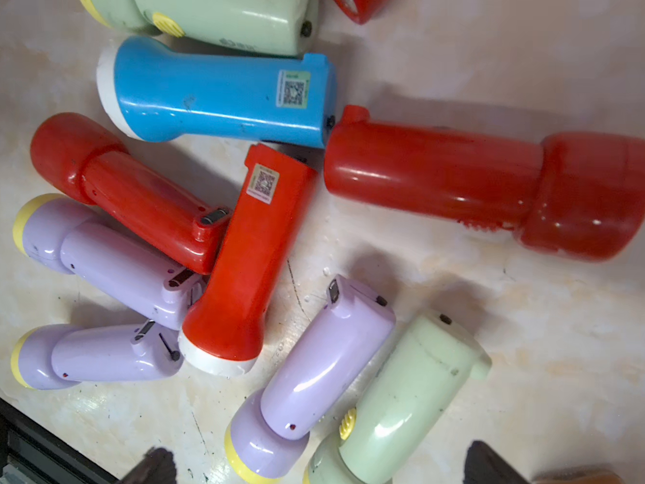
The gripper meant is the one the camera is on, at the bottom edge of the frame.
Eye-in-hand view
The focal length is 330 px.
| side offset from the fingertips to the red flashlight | Right by 6.7 cm. |
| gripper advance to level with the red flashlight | 6.9 cm. |
